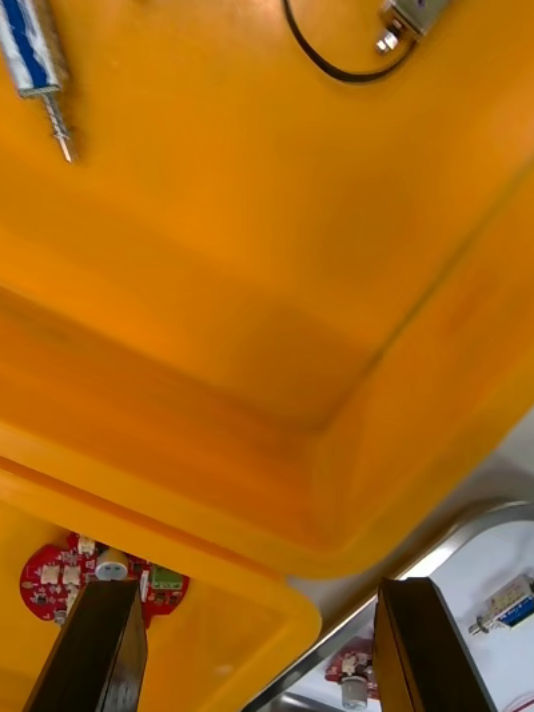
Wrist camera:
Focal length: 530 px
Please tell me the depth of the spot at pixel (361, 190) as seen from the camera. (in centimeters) approximately 19.6 cm
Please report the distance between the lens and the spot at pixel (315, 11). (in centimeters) approximately 16.7 cm
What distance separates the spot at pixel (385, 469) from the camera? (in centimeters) approximately 19.5 cm
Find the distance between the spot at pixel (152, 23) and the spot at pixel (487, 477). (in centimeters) approximately 24.9 cm
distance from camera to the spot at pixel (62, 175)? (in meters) approximately 0.194 m
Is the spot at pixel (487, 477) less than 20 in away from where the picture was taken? yes
